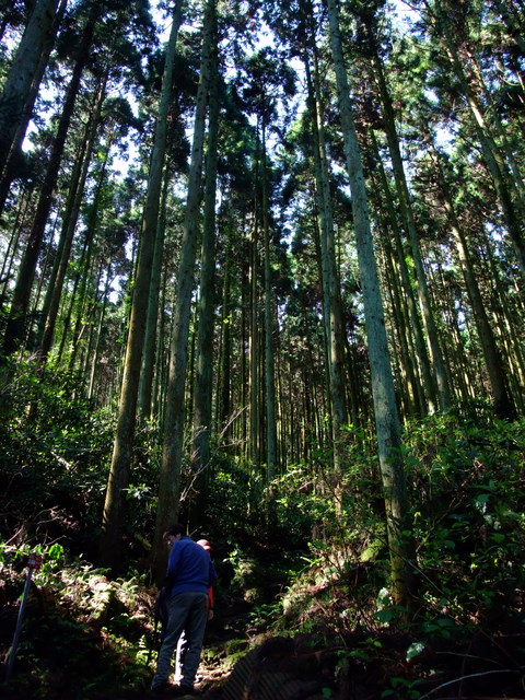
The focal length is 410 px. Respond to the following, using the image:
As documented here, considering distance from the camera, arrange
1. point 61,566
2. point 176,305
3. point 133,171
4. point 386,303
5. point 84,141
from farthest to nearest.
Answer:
1. point 386,303
2. point 133,171
3. point 84,141
4. point 176,305
5. point 61,566

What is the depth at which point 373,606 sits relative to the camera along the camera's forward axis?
4418mm

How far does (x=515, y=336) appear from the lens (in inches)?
809

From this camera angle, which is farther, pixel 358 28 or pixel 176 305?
pixel 358 28

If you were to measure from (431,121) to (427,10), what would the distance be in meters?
4.08

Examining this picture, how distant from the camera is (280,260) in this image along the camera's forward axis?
2075 cm

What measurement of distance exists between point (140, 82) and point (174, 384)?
38.4ft

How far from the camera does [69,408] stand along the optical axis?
884 cm

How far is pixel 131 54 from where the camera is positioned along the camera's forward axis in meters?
13.9

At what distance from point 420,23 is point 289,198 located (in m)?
7.78

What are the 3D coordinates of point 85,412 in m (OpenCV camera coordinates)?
(-3.96, 1.41, 9.27)

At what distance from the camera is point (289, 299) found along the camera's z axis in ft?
77.9

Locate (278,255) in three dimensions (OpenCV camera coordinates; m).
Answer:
(0.79, -4.70, 20.55)

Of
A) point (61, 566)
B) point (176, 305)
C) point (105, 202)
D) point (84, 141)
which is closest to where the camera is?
point (61, 566)

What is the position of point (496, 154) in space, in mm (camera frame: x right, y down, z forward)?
(6704, -5605, 11867)

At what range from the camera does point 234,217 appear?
2041 centimetres

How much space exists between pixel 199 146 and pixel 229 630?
8494 millimetres

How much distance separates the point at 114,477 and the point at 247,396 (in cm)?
1603

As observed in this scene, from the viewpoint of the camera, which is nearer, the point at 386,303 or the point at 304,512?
the point at 304,512

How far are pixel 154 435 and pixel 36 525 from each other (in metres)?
3.34

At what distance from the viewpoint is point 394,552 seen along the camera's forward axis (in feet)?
12.8

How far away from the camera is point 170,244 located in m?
22.9

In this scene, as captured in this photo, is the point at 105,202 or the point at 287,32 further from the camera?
the point at 105,202
